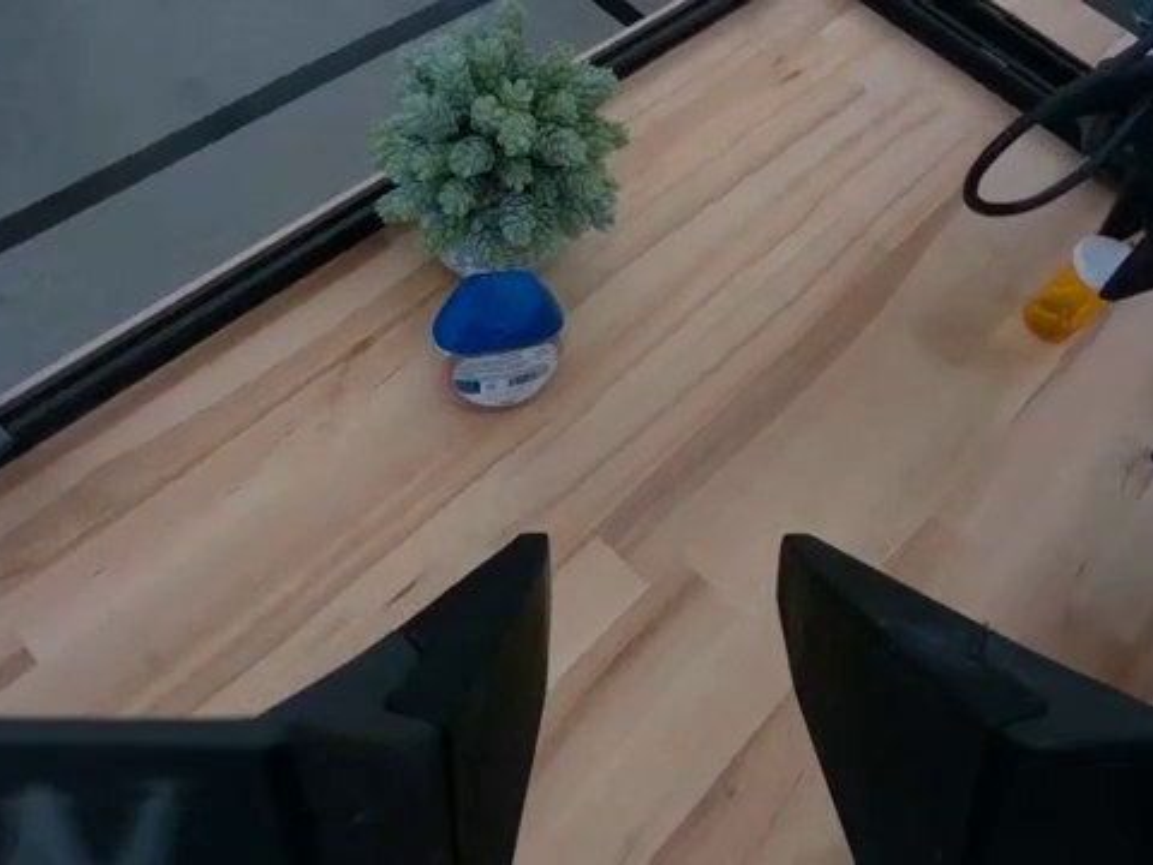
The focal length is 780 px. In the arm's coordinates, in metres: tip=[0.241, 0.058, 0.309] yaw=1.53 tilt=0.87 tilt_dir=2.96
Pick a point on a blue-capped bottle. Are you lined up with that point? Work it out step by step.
Blue-capped bottle: pixel (496, 327)
Spot straight below the gripper: (519, 790)
Error right in the picture ≈ -0.029 m
Error up in the picture ≈ 0.212 m
Picture right, in the arm's axes = (cos(yaw), sin(yaw)) = (cos(1.53), sin(1.53)) = (0.041, 0.999)
Picture up, in the arm's axes = (-sin(yaw), cos(yaw)) = (-0.999, 0.041)
Move = error right · picture right + error up · picture up = -0.029 · (0.041, 0.999) + 0.212 · (-0.999, 0.041) = (-0.213, -0.020) m
New position = tip + move = (0.241, 0.058) + (-0.213, -0.020) = (0.028, 0.038) m
Length of the move = √((-0.213)² + (-0.020)²) = 0.214 m
Lined up (within 0.02 m)? 0.214 ≥ 0.02, so no
